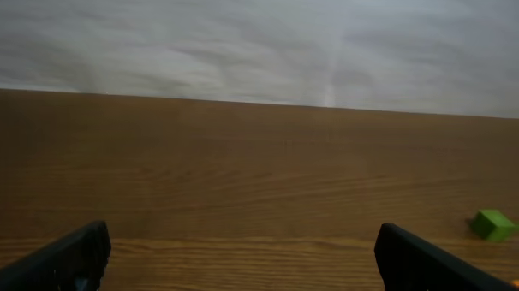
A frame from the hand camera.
The gripper needs to line up with the green cube; what side-to-side move does that take? In centimetres, please. -> 29.5cm right
Compute the depth of the green cube in camera coordinates. In centimetres, please. -> 33.2cm
